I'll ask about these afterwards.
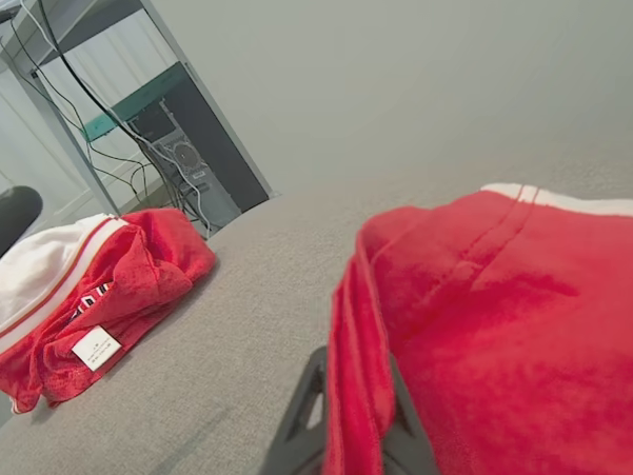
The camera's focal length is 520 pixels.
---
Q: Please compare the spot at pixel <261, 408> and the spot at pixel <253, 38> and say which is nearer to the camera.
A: The spot at pixel <261, 408>.
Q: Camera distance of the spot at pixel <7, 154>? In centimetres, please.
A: 243.2 centimeters.
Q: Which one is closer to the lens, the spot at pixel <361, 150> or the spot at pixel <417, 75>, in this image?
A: The spot at pixel <417, 75>.
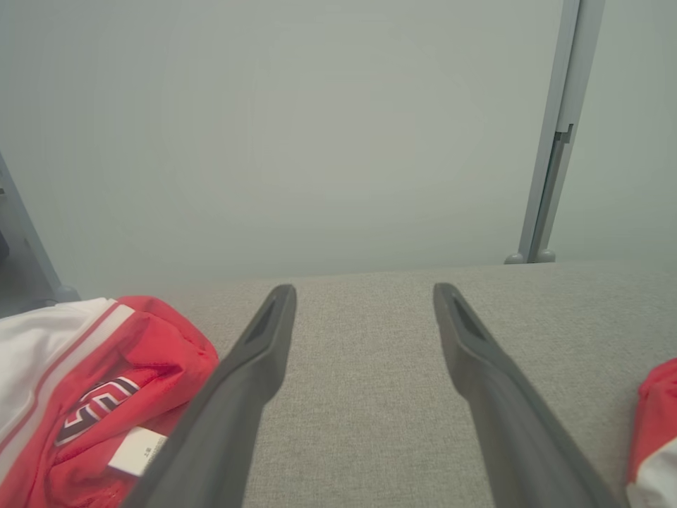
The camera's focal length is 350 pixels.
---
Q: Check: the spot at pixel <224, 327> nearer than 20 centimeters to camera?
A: No.
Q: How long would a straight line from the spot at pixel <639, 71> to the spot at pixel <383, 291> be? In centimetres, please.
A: 64.1 centimeters.
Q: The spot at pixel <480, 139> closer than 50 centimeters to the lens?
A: No.
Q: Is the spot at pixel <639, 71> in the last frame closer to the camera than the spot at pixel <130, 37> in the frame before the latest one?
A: Yes.
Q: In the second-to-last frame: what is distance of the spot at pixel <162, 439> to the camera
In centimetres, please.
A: 26.2 centimeters.
